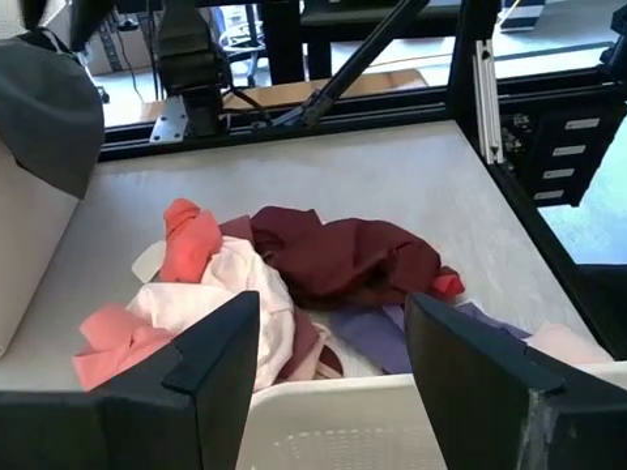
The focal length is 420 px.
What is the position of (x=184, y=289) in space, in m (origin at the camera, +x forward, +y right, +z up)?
(0.343, -0.107, -0.045)

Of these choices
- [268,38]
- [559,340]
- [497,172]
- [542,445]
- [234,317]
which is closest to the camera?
[542,445]

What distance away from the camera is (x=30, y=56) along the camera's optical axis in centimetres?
33.1

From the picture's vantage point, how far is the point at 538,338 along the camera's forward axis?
0.959 feet

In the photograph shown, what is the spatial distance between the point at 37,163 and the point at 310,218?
248mm

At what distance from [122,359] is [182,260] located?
10.2cm

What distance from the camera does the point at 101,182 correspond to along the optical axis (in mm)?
564

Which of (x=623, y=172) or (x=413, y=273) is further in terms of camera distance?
(x=623, y=172)

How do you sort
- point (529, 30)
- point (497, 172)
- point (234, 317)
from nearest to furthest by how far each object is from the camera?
point (234, 317), point (497, 172), point (529, 30)

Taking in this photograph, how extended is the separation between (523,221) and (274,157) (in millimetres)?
314

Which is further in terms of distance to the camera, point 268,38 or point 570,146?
point 268,38

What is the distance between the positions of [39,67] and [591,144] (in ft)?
2.333

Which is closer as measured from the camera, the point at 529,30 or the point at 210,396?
the point at 210,396

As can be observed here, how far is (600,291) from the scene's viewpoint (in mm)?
401

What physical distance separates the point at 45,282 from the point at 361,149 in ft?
1.382

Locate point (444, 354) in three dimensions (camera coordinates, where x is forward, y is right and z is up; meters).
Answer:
(0.084, 0.025, -0.023)

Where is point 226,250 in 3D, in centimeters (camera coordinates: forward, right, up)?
(37.5, -7.8, -1.4)

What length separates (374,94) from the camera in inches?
25.78

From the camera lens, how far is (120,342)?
1.010 ft

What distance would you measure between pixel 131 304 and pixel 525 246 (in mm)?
385

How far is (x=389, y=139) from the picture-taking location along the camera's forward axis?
0.596 meters

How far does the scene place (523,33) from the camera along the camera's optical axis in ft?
8.797

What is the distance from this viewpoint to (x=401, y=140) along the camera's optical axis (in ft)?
1.941
